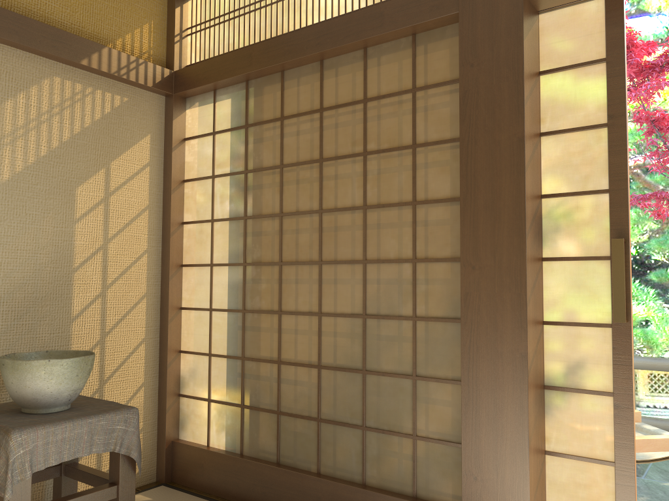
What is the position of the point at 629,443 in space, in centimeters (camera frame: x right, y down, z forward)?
(105, 69, 207)

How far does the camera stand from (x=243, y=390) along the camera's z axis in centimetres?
305

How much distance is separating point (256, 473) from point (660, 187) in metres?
6.67

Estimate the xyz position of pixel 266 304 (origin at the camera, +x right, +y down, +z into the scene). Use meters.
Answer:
(-0.35, 0.28, 2.99)

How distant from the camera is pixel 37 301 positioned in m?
2.78

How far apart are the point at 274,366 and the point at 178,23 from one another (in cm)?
209

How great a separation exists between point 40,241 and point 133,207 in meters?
0.56

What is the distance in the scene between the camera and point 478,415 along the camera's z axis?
220 centimetres

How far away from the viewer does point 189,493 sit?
308 centimetres

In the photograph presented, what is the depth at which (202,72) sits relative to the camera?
10.6 feet

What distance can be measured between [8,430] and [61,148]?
1444 mm

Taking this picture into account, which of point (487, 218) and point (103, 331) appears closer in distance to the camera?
point (487, 218)

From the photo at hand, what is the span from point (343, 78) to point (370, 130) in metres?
0.31

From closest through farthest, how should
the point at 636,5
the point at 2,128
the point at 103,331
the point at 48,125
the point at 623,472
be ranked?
the point at 623,472
the point at 2,128
the point at 48,125
the point at 103,331
the point at 636,5

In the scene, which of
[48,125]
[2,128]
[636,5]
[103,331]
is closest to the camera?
[2,128]

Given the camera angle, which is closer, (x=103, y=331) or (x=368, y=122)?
(x=368, y=122)

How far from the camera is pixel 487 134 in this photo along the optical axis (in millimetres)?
2238

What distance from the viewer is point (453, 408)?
93.0 inches

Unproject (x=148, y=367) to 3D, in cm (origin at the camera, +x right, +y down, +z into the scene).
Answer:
(-105, 66, 328)

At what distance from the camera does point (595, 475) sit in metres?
2.14

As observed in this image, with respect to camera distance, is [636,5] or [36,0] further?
[636,5]

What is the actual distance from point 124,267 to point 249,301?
0.73 meters

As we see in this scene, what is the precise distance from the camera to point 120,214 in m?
3.16
